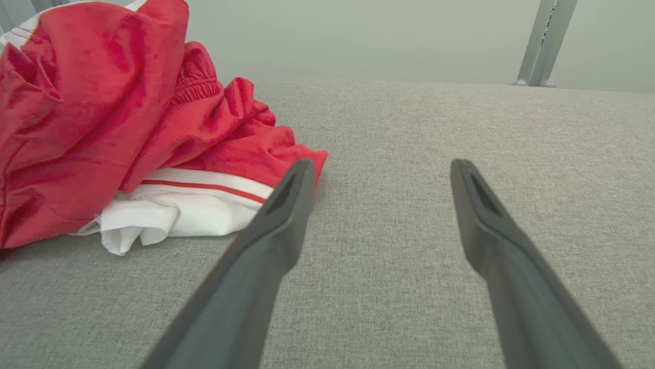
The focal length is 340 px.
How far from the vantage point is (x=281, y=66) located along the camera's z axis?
29.62 inches

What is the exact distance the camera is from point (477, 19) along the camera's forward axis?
2.086 ft

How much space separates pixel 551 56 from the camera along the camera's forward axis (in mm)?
669

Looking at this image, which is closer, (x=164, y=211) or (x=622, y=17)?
(x=164, y=211)

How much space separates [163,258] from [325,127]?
0.586 ft

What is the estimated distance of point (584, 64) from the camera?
669 millimetres

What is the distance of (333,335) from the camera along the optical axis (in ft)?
0.647

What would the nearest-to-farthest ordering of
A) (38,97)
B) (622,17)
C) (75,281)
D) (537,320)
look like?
1. (537,320)
2. (38,97)
3. (75,281)
4. (622,17)

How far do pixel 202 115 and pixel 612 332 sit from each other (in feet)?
0.963

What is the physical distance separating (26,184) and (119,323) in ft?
0.324

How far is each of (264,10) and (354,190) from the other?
557mm

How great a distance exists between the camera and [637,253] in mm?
212

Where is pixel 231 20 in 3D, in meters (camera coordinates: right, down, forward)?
(-0.195, -0.334, 0.696)

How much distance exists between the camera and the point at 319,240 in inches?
9.46

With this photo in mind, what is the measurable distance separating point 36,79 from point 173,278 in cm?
13.4

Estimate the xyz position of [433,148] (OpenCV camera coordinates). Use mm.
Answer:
(97, -33, 305)

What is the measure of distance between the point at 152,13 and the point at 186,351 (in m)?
0.244

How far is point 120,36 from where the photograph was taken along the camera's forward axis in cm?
22.7

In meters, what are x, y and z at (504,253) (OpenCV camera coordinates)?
(0.039, 0.015, 0.072)

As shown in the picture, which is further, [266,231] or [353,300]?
[353,300]

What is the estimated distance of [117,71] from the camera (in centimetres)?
22.5

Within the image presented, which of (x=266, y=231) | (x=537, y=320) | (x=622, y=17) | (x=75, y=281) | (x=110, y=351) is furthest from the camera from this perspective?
(x=622, y=17)

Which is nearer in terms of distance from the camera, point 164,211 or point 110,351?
point 110,351
